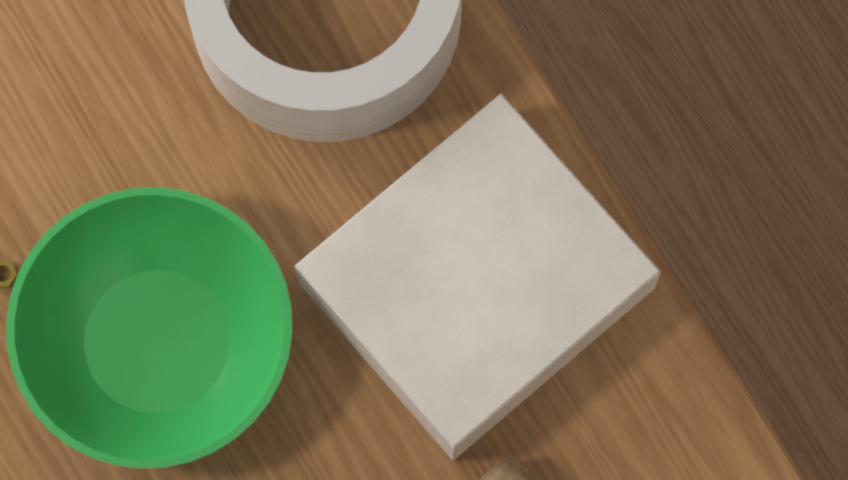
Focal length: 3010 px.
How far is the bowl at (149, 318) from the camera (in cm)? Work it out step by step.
Actual size: about 10.5 cm
Endpoints: (149, 187), (149, 467)
Size in pixels = 467 - 187 = 280 px
Depth = focal length * actual size / size in pixels = 3010 * 10.5 / 280 = 112.9 cm
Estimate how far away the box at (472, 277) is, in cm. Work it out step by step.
Actual size: about 10.4 cm
Endpoints: (370, 365), (582, 184)
Size in pixels = sqrt((582 - 370)^2 + (365 - 184)^2) = 279 px
Depth = focal length * actual size / size in pixels = 3010 * 10.4 / 279 = 112.2 cm
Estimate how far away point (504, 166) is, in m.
1.122
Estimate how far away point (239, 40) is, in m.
1.118
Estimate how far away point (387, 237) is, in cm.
111.7
